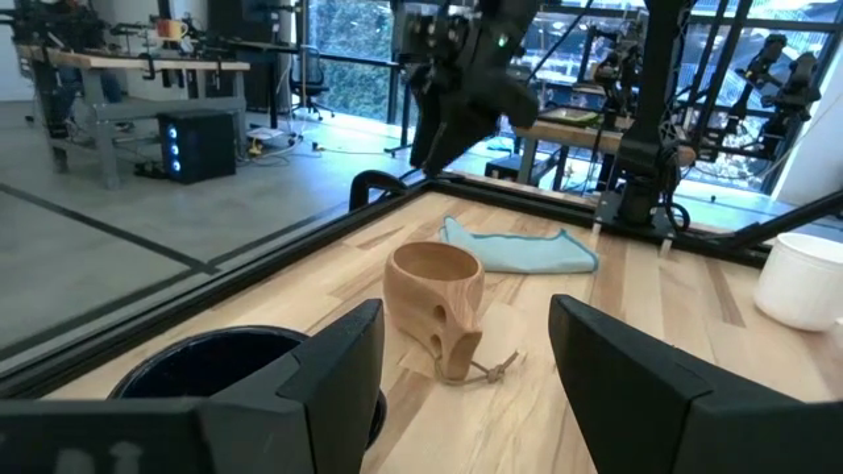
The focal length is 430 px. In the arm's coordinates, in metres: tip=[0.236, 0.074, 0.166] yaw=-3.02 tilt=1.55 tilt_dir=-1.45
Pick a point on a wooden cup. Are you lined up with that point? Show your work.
Wooden cup: pixel (449, 291)
Where the gripper would land if lowered straight down: below the image
Offset right in the image ≈ 0.023 m
Offset up in the image ≈ 0.217 m
Image right, in the arm's axes = (cos(yaw), sin(yaw)) = (cos(-3.02), sin(-3.02)) = (-0.993, -0.121)
Image up, in the arm's axes = (-sin(yaw), cos(yaw)) = (0.121, -0.993)
Move = offset right × image right + offset up × image up = 0.023 × (-0.993, -0.121) + 0.217 × (0.121, -0.993) = (0.003, -0.218) m
Goal = tip + move = (0.236, 0.074) + (0.003, -0.218) = (0.239, -0.144) m
Length of the move = √(0.003² + (-0.218)²) = 0.218 m
Lined up (within 0.02 m)? 0.218 ≥ 0.02, so no
